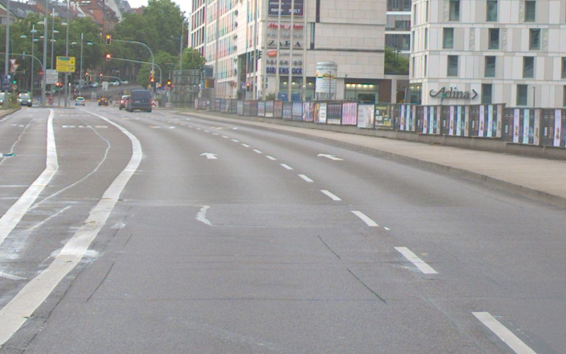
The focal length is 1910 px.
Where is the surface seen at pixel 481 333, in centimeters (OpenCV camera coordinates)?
(129, 100, 1236)

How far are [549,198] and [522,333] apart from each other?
16890 millimetres

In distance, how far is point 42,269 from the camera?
16529mm

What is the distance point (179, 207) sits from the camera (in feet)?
82.4

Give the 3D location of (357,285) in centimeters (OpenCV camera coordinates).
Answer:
(60, 87, 1537)

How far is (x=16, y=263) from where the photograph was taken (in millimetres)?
17015

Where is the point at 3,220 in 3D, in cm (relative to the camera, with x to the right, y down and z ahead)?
(-327, 50, 2230)

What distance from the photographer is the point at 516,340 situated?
12.0 metres

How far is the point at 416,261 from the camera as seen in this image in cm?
1759

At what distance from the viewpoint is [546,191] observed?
98.6 feet

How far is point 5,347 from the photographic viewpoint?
11418 millimetres

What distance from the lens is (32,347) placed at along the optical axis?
11.4m

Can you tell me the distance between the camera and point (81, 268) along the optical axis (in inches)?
645
